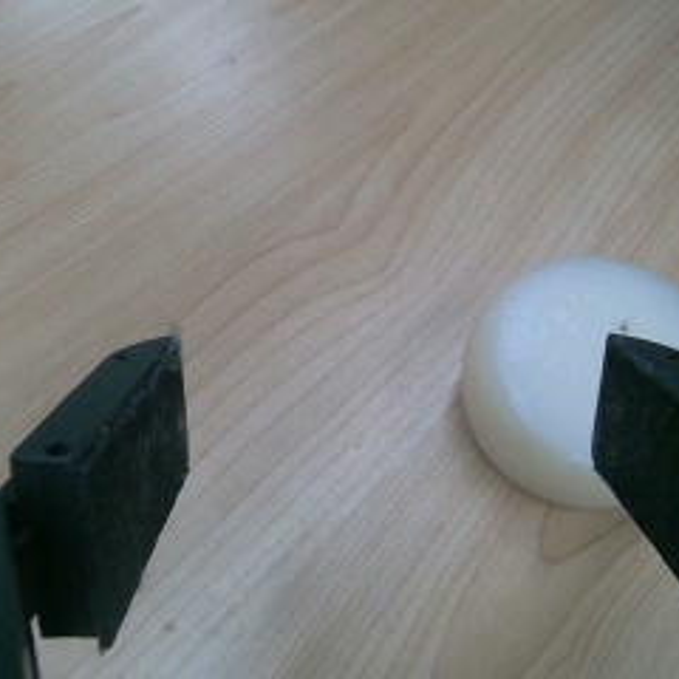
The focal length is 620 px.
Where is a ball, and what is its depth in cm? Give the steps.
Position in the image: (561, 363)
Edge pixels: (500, 472), (662, 278)
Apparent size = √((662 - 500)² + (472 - 278)²) = 253 px
True size ≈ 6.7 cm
Distance from the camera = focal length · true size / apparent size = 620 · 6.7 / 253 = 16.4 cm
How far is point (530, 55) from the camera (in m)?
0.260
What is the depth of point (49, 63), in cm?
26.9
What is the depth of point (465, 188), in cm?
22.6
